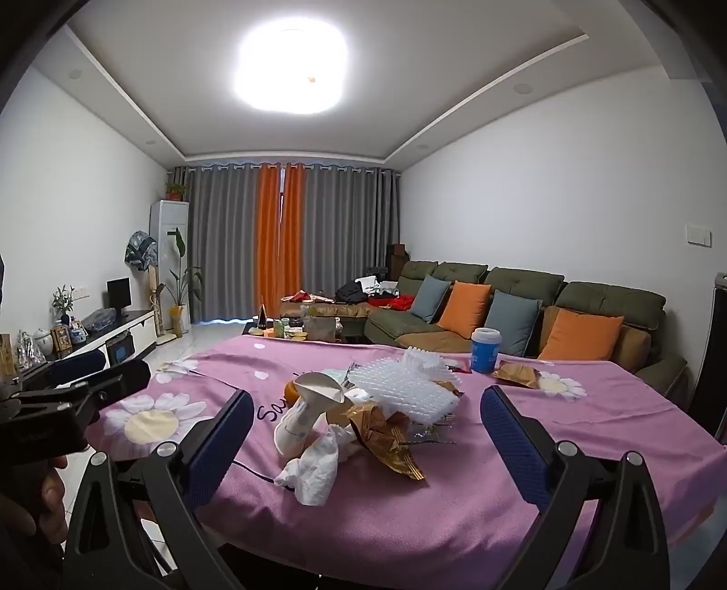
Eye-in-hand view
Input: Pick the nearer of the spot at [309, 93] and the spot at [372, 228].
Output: the spot at [309, 93]
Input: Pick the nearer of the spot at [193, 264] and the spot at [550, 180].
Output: the spot at [550, 180]
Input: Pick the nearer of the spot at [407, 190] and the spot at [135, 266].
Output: the spot at [135, 266]
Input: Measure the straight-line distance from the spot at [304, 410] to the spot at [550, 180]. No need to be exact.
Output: 2.2 m
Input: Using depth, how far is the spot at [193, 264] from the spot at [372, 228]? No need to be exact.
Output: 2.6 m
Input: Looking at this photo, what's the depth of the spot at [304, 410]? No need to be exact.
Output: 0.2 m
